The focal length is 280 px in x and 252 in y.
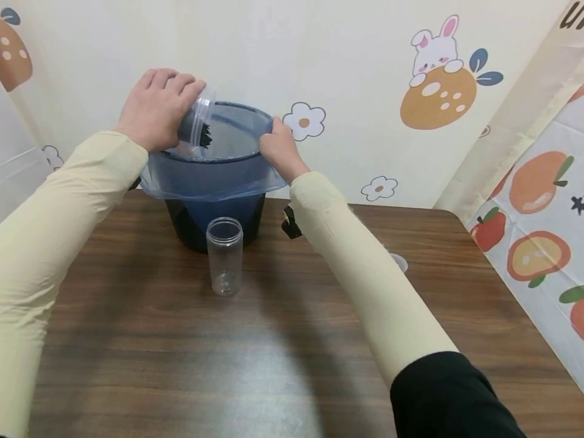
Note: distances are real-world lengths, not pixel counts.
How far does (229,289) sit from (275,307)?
0.100 metres

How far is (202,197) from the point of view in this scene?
0.442 meters

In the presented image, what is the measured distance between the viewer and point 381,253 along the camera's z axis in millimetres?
287

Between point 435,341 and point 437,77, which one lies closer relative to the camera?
point 435,341

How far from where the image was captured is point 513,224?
2.073 ft

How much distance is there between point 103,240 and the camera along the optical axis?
578mm

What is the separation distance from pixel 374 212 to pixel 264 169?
440 mm

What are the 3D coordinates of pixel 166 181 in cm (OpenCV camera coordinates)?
(-20.0, -6.6, 43.3)

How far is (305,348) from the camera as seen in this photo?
1.507ft

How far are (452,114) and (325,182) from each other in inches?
16.08

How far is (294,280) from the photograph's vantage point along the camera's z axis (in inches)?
22.00

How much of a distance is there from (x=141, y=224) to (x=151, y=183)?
0.236 meters

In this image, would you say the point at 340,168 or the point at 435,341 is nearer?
the point at 435,341

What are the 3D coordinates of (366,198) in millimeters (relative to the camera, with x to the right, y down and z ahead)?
(196, -60, 770)

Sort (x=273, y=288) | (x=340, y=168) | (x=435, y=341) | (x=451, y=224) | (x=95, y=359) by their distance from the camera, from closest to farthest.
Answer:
1. (x=435, y=341)
2. (x=95, y=359)
3. (x=273, y=288)
4. (x=340, y=168)
5. (x=451, y=224)

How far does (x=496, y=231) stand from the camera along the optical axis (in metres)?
0.675

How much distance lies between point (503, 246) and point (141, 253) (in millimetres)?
772

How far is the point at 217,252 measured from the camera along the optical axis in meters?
0.444

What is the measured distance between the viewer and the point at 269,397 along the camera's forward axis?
1.305 ft

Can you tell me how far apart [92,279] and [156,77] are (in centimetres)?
41.3

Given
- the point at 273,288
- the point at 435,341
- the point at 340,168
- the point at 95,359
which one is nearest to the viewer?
the point at 435,341

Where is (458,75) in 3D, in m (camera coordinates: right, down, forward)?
(0.302, -0.290, 0.544)
